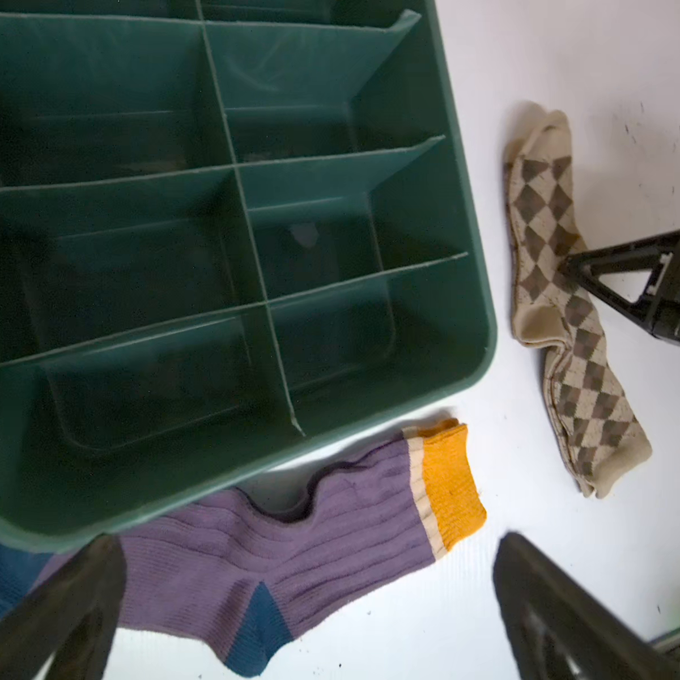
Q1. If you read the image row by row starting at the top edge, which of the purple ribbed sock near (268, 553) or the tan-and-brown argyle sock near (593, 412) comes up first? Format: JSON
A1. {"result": "the tan-and-brown argyle sock"}

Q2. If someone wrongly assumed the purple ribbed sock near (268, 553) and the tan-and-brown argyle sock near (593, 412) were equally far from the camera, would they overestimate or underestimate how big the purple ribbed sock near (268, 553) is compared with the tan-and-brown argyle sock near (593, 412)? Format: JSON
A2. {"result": "overestimate"}

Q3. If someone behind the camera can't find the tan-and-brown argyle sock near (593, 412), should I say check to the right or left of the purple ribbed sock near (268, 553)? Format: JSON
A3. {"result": "right"}

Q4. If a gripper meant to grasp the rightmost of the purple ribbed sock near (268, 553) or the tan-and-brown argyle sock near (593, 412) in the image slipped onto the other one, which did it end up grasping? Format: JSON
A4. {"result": "the purple ribbed sock"}

